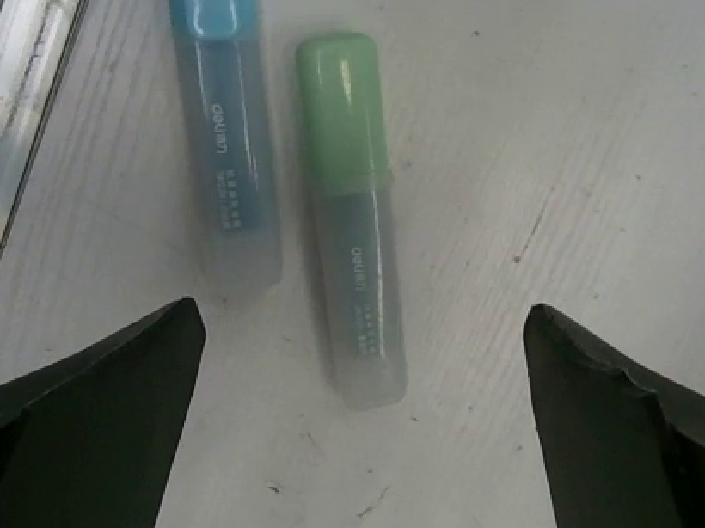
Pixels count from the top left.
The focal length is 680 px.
**Question:** If the blue highlighter at pixel 220,121 were nudged slightly rightward in the image, would it get farther sideways from the green highlighter at pixel 349,215?
**Answer:** no

**Question:** Supposing the image were spun a quarter turn twice, would the blue highlighter at pixel 220,121 lie to the right or left of the green highlighter at pixel 349,215?
**Answer:** right

